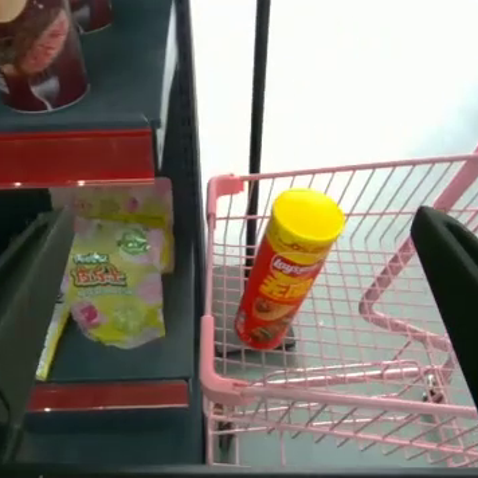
* **estimated depth of the yellow lid at (308, 214):** 40.9 centimetres
* **the yellow lid at (308, 214) width across:** 6.6 centimetres
